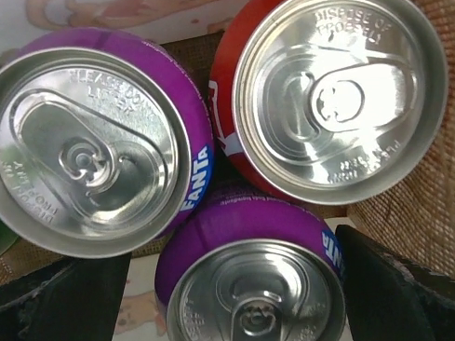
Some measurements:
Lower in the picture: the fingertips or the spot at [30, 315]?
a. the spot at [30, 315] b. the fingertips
a
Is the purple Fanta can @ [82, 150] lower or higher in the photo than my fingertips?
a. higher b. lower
a
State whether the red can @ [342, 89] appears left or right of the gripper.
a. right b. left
a
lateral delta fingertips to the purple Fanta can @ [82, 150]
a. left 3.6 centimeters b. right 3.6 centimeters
a
